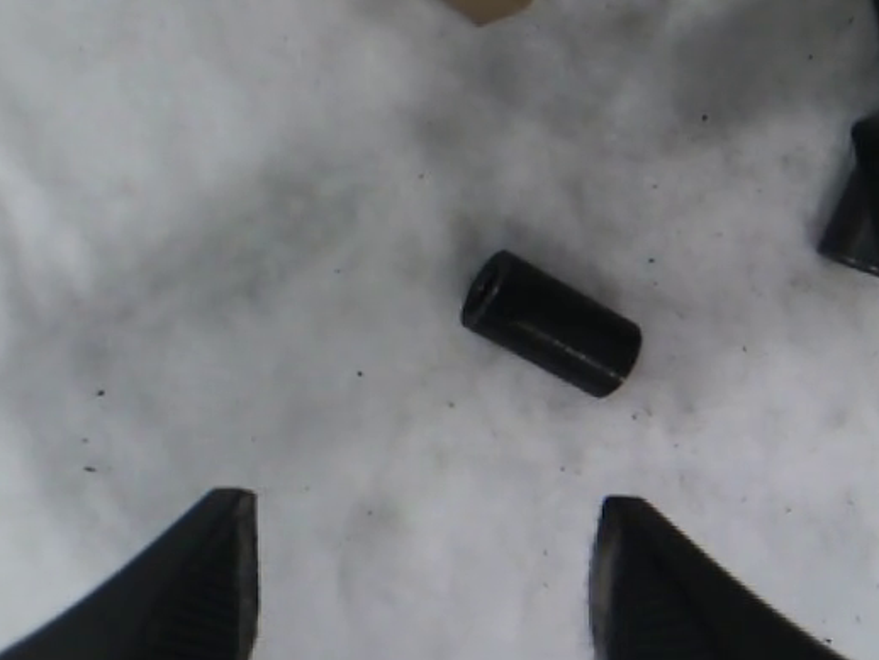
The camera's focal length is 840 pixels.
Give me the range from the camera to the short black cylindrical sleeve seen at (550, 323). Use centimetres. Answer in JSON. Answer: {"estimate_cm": 16.1}
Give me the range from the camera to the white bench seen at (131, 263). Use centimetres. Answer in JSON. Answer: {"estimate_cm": 16.3}
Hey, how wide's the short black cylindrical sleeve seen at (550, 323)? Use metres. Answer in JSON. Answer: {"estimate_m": 0.016}
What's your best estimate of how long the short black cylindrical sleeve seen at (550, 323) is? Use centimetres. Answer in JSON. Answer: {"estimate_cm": 3.6}
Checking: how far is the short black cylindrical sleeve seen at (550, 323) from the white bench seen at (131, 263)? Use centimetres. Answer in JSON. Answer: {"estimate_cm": 8.2}
